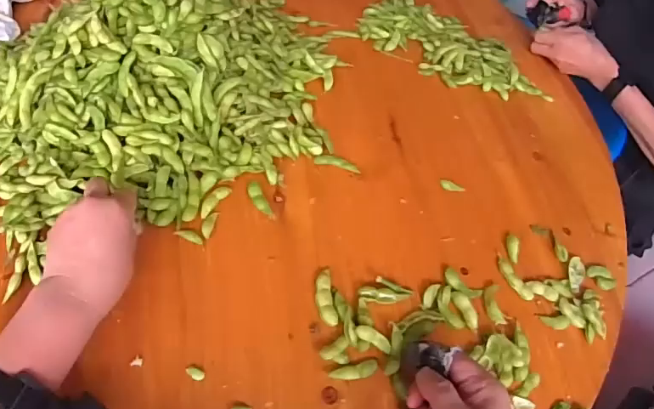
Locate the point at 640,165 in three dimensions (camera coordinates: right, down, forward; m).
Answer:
(0.579, -0.068, 0.831)

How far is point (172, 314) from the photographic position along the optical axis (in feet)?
1.402

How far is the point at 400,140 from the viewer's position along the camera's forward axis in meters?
0.604

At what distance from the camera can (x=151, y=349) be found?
40.2 centimetres

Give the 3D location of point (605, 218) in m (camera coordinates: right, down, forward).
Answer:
(0.356, 0.018, 0.596)

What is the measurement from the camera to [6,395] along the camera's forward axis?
0.276 metres

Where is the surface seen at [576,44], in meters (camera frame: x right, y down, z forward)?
(0.403, -0.248, 0.735)

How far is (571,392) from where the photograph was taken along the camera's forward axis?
1.452ft

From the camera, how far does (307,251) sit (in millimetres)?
491

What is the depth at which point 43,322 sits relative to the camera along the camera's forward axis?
1.048ft

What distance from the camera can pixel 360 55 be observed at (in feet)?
2.263

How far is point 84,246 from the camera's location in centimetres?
36.1
